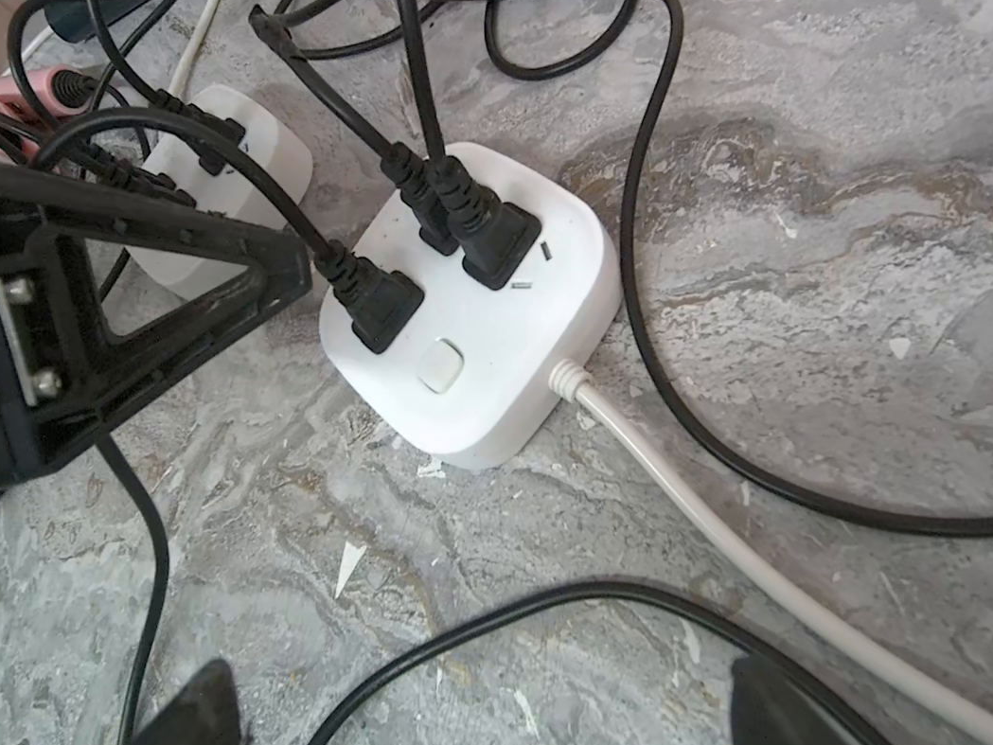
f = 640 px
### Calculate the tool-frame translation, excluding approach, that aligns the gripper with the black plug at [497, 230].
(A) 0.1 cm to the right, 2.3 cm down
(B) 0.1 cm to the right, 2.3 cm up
B

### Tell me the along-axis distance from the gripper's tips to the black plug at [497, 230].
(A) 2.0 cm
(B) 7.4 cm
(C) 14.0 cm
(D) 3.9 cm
C

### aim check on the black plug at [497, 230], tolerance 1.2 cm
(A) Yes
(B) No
B

